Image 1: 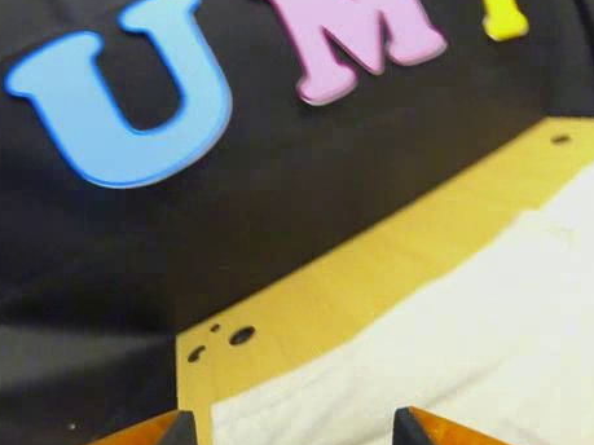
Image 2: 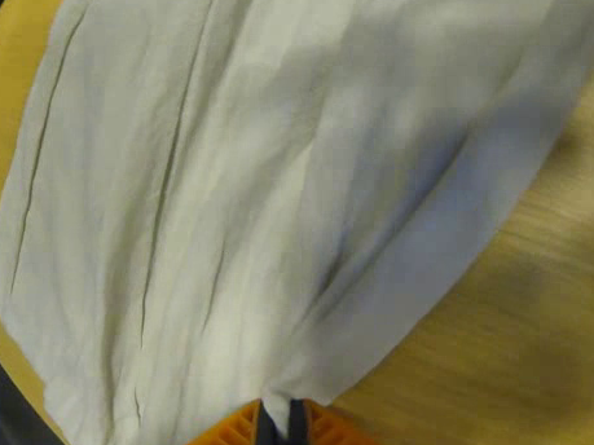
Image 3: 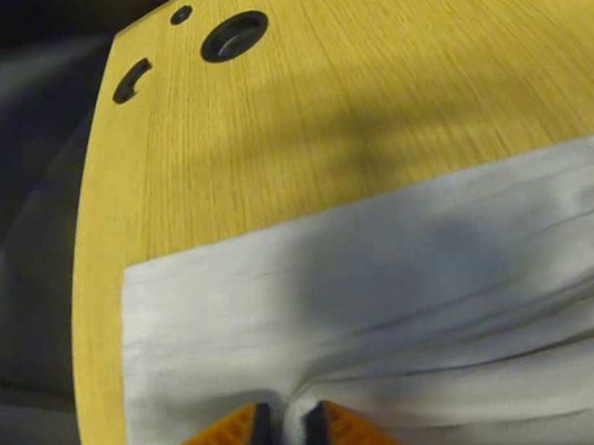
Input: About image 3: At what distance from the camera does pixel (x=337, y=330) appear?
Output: around 0.143 metres
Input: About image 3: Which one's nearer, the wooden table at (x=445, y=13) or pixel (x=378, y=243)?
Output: pixel (x=378, y=243)
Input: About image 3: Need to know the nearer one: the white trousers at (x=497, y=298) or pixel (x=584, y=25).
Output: the white trousers at (x=497, y=298)
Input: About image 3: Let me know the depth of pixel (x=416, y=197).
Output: around 0.156 metres
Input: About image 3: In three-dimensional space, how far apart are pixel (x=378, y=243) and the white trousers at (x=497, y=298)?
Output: around 0.051 metres
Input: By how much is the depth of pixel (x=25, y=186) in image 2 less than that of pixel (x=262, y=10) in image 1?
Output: 0.372 metres
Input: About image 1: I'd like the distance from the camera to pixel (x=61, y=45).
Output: around 0.507 metres
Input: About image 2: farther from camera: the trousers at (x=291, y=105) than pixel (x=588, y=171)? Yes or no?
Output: yes
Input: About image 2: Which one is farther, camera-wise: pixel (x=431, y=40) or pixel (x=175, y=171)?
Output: pixel (x=175, y=171)
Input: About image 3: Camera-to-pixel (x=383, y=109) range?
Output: around 0.181 metres
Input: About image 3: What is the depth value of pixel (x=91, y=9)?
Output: around 0.305 metres
